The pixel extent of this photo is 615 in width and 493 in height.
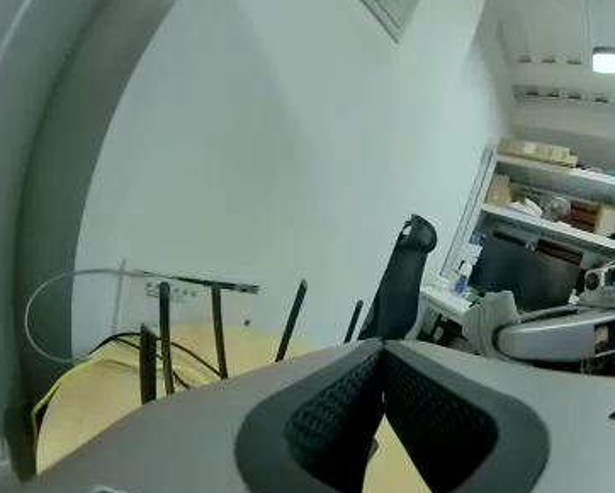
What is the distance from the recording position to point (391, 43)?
2.008 feet

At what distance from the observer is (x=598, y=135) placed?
1.315 m

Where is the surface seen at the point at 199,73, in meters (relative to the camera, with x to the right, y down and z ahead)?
(-0.228, -0.319, 0.440)

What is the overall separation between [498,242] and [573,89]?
7.028ft

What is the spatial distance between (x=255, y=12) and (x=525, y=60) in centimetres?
281.1

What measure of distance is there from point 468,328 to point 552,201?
2.653 metres

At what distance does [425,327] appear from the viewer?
5.575 ft

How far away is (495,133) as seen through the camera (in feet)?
5.739

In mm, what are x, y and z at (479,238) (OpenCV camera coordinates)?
(1371, -31, 1750)

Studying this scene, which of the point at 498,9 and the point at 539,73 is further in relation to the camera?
the point at 539,73

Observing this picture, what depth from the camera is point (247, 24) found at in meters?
0.434

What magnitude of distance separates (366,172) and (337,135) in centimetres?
16.5

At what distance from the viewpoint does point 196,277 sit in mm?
601

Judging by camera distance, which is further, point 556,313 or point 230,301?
point 230,301

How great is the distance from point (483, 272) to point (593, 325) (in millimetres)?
1676

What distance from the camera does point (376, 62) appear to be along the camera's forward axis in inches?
24.25

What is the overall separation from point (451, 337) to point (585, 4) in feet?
9.031

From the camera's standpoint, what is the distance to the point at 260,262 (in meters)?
0.681

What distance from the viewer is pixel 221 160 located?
537 mm

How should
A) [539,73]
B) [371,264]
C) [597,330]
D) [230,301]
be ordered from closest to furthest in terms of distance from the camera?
[597,330]
[230,301]
[371,264]
[539,73]

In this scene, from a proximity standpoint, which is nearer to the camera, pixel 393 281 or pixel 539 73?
pixel 393 281

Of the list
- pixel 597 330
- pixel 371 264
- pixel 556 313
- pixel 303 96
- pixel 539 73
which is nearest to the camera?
pixel 597 330

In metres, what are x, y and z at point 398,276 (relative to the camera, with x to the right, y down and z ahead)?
(0.437, 0.155, 1.208)
